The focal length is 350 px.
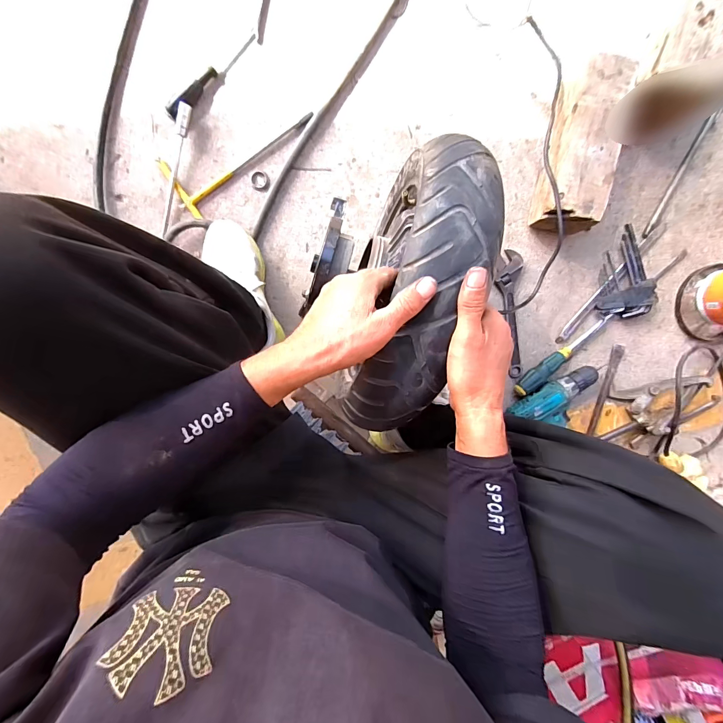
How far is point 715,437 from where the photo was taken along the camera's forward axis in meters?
0.740

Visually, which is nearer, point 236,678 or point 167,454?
point 236,678

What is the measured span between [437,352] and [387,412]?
92mm

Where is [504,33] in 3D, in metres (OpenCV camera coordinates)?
(0.250, -0.575, 0.618)

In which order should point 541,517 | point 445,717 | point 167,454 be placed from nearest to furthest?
point 445,717 < point 167,454 < point 541,517

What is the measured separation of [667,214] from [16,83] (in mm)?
1384

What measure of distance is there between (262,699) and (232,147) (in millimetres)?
755

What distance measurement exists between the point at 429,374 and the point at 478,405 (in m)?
0.055

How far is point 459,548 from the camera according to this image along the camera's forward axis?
0.335 meters

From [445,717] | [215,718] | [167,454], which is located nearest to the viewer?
[215,718]

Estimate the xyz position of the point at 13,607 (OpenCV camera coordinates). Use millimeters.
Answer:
(-179, 126, 181)

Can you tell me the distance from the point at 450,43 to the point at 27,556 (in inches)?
34.07

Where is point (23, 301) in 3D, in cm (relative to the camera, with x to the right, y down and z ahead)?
(-21.8, -3.9, 22.8)

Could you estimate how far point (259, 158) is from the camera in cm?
64.9

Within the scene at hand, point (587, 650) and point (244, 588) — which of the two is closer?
point (244, 588)

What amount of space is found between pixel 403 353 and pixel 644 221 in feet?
2.108

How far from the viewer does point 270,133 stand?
2.107 feet

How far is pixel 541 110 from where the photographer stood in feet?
2.094

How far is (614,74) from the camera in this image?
0.552 metres

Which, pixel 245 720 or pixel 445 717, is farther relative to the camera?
pixel 445 717

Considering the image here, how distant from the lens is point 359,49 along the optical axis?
61.0cm

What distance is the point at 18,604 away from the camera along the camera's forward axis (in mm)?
183

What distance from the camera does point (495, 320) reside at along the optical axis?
1.083ft
